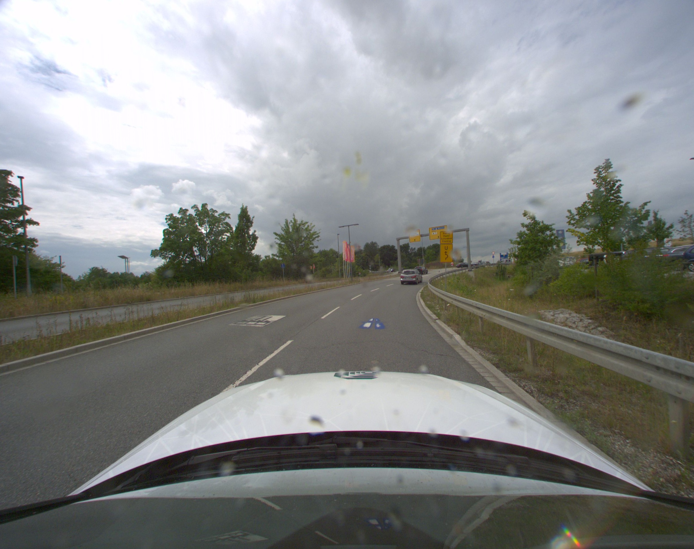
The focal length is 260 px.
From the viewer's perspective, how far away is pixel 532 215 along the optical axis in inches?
741

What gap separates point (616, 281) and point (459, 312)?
623 cm

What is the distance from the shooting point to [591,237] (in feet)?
31.0

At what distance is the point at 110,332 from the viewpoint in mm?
6409

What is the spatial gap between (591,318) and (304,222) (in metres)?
37.1

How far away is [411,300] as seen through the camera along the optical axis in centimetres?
1416

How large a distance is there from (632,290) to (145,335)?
14276 mm

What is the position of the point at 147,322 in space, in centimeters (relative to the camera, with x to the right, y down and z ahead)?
(-628, 150, 798)

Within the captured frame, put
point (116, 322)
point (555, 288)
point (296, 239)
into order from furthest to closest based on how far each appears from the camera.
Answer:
1. point (296, 239)
2. point (555, 288)
3. point (116, 322)

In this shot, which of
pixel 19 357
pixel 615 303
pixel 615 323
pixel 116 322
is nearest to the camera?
pixel 19 357

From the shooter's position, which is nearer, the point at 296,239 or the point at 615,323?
the point at 615,323

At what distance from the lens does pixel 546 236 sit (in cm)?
1727

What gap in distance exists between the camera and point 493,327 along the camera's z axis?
608cm

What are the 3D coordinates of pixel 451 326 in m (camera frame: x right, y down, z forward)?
(2.54, 1.33, 6.61)

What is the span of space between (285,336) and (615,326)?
10559 mm

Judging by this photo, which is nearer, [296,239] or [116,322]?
[116,322]

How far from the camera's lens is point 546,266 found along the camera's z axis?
16388 millimetres

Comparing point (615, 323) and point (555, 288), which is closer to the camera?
point (615, 323)

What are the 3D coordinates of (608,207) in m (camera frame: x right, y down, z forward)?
(9.27, -2.35, 9.39)

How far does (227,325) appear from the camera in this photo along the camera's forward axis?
778 centimetres

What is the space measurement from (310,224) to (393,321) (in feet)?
113

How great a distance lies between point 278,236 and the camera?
41.0 meters

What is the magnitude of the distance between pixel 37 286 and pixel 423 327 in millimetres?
28517
